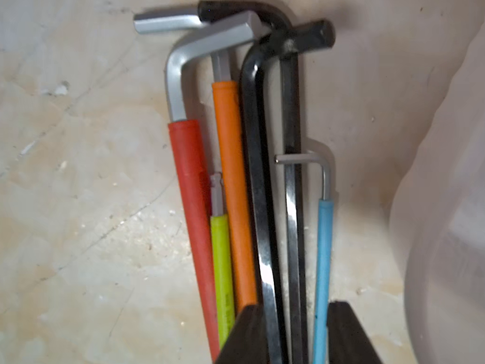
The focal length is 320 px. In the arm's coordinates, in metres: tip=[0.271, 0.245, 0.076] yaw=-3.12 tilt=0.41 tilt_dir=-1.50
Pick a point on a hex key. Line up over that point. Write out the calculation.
Hex key: pixel (312, 36)
Where the gripper would land: (293, 251)
Error right in the image: about 0.007 m
Error up in the image: about 0.091 m
Image right, in the arm's axes = (cos(yaw), sin(yaw)) = (cos(-3.12), sin(-3.12)) = (-1.000, -0.022)
Image up, in the arm's axes = (-sin(yaw), cos(yaw)) = (0.022, -1.000)
Move = error right * image right + error up * image up = 0.007 * (-1.000, -0.022) + 0.091 * (0.022, -1.000) = (-0.005, -0.091) m
Target = tip + move = (0.271, 0.245) + (-0.005, -0.091) = (0.266, 0.154) m
Length of the move = sqrt((-0.005)^2 + (-0.091)^2) = 0.091 m
Lined up to begin with (within 0.02 m)? 0.091 >= 0.02, so no
